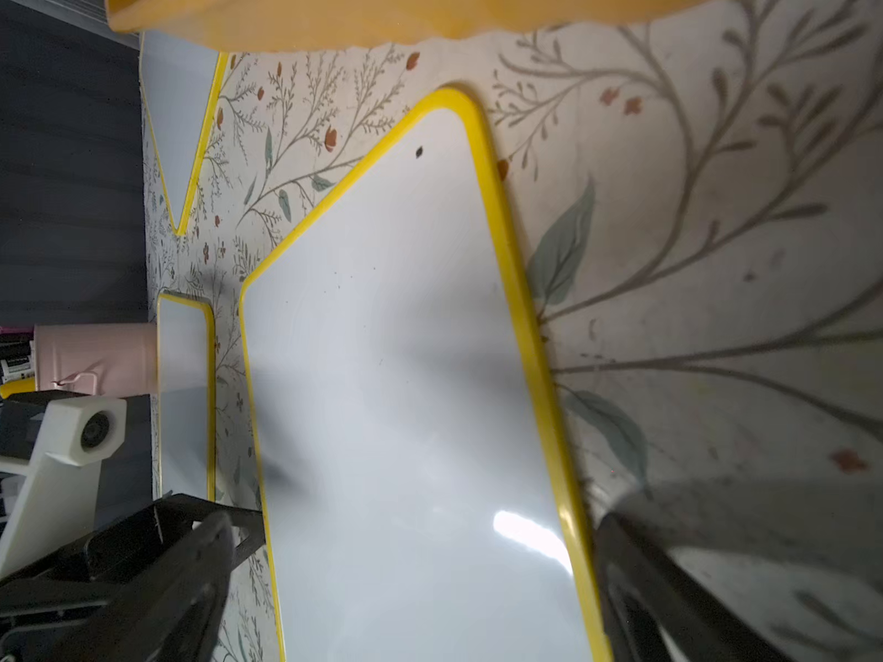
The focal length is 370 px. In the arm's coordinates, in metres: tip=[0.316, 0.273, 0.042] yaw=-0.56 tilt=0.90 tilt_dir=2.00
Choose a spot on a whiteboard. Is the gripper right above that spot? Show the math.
Whiteboard: at (424, 564)
Where the gripper would land: (497, 494)
Offset right in the image ≈ -0.033 m
Offset up in the image ≈ -0.036 m
Image right, in the arm's axes = (cos(yaw), sin(yaw)) = (cos(-0.56), sin(-0.56)) = (0.847, -0.531)
Image up, in the arm's axes = (-sin(yaw), cos(yaw)) = (0.531, 0.847)
Move = offset right * image right + offset up * image up = -0.033 * (0.847, -0.531) + (-0.036) * (0.531, 0.847) = (-0.047, -0.013) m
New position = tip + move = (0.316, 0.273) + (-0.047, -0.013) = (0.269, 0.260) m
Length of the move = sqrt((-0.047)^2 + (-0.013)^2) = 0.049 m
Lined up (within 0.02 m)? 0.049 >= 0.02, so no
